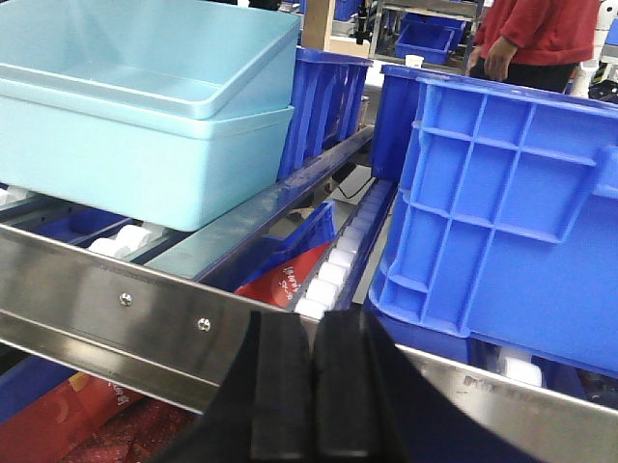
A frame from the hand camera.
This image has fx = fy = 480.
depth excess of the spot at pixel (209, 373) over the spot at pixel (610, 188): 5.3 cm
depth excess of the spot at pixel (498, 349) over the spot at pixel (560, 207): 5.5 cm
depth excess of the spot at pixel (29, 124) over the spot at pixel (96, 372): 9.9 cm
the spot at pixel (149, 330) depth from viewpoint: 32.4 cm
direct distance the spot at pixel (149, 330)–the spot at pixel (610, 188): 29.6 cm
